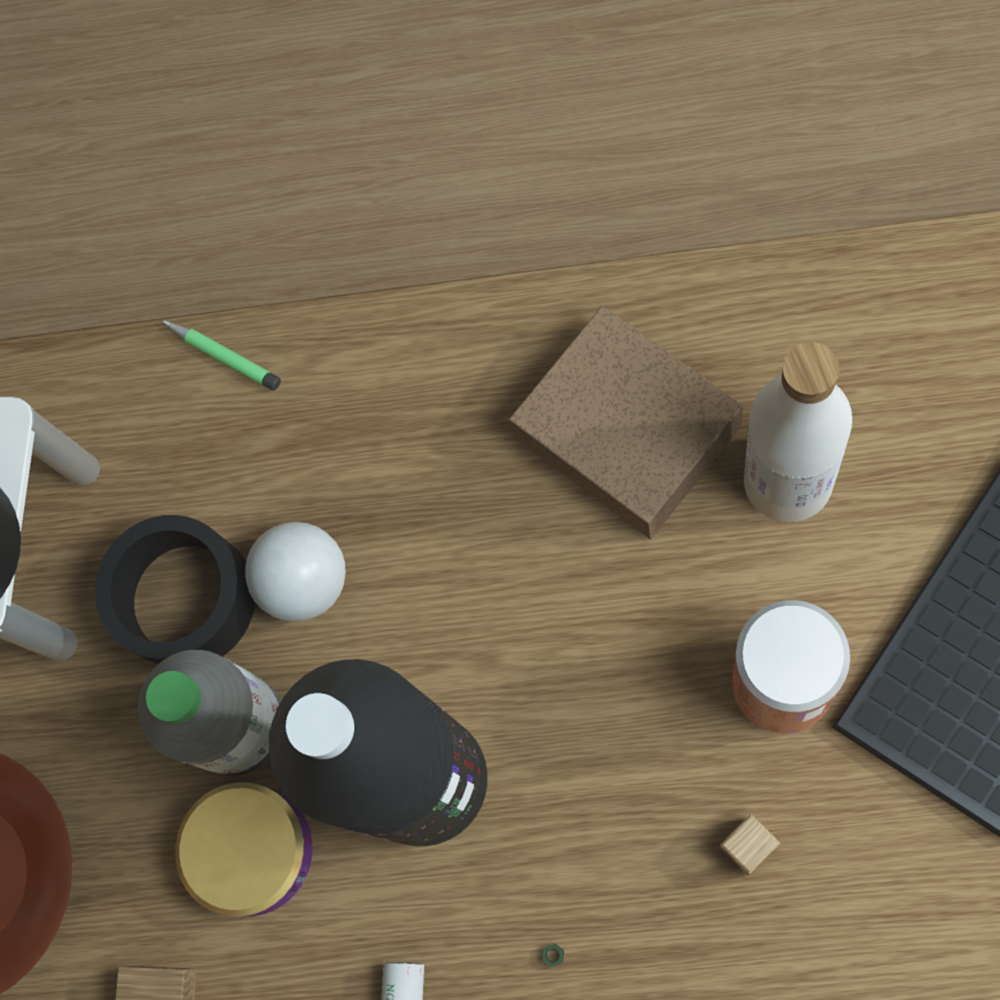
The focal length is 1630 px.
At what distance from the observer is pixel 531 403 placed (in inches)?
42.90

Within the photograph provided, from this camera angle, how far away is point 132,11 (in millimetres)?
2325

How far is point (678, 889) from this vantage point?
104.7 centimetres

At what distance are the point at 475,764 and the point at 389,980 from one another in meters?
0.149

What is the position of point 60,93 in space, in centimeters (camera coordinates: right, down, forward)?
(-62.1, -57.4, 230.5)

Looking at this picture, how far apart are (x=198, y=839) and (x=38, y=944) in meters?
0.129

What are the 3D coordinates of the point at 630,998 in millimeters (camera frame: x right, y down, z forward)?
(83, 316, 1034)

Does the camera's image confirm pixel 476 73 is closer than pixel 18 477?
No

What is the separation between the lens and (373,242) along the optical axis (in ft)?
7.189

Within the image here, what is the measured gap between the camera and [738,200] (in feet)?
7.037

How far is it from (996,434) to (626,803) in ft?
1.148

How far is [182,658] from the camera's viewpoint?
3.325 feet

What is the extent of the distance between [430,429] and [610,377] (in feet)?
0.455

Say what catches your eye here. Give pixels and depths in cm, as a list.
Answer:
- ball (295, 571): 106.2 cm

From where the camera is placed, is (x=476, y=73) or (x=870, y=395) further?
(x=476, y=73)

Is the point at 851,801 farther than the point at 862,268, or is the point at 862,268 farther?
the point at 862,268

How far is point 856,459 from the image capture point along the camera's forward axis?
1.103 meters

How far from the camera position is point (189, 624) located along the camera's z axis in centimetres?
113.0
